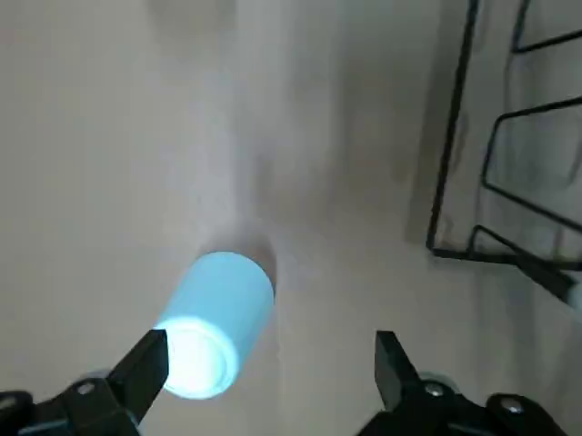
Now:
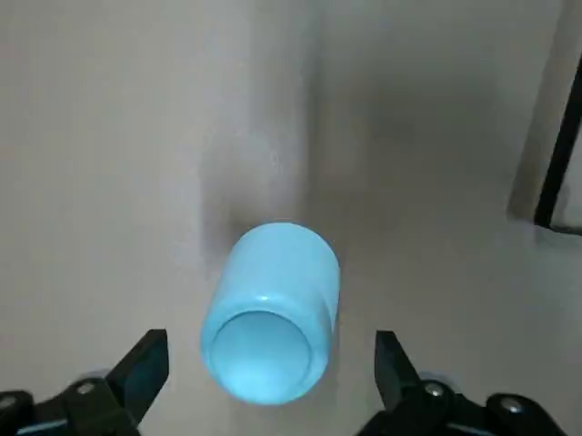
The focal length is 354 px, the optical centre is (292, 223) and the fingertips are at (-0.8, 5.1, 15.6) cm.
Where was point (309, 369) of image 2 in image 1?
[224, 375]
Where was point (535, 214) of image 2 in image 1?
[426, 241]
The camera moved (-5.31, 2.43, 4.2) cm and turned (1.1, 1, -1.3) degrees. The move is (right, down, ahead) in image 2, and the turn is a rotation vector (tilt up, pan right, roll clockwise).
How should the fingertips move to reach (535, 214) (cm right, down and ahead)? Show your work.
Match in image 1: (426, 241)
Lens distortion: small
With the camera's turn undone = (426, 241) rotated by (-1.1, -1, 1.3) degrees = (419, 251)
Parallax in x = 419 − 535 = -116 px
Pixels from centre = 419 − 292 = 127 px
Depth = (focal length × move right − pixels from centre × move ahead) / parallax = (354 × (-5.31) − 127 × 4.2) / (-116) = (-1879.74 − 533.4) / (-116) = -2413.14 / (-116) = 20.8 cm
Right of the camera = (x − centre x) × depth / focal length = (535 − 292) × 20.8 / 354 = 14.3 cm
Down from the camera = (y − centre y) × depth / focal length = (214 − 223) × 20.8 / 354 = -0.5 cm
From the fingertips = (right, down, depth) − fingertips = (14.3, -0.5, 20.8) − (-0.8, 5.1, 15.6) = (15.1, -5.6, 5.2) cm
Would the fingertips close on that exact spot? no
